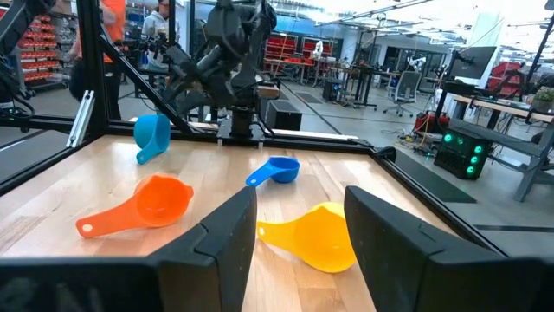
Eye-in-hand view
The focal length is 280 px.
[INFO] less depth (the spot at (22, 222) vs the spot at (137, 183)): the spot at (22, 222)
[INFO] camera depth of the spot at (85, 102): 67 cm
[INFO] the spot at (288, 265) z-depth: 36 cm
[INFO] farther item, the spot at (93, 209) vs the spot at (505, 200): the spot at (505, 200)
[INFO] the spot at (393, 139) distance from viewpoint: 415 cm
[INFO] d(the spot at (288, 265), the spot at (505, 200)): 347 cm
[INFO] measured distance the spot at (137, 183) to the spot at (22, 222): 17 cm
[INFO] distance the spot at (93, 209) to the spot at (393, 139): 424 cm
